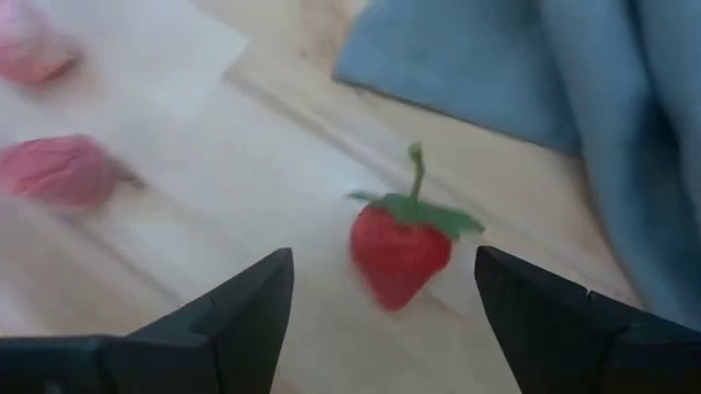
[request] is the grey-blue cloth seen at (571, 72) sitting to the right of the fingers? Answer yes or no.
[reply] yes
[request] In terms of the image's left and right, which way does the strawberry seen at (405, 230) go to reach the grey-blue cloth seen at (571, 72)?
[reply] right
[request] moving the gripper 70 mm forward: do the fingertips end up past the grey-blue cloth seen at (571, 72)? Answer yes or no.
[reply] yes
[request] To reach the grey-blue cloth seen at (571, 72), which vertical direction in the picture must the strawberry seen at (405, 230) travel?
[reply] up
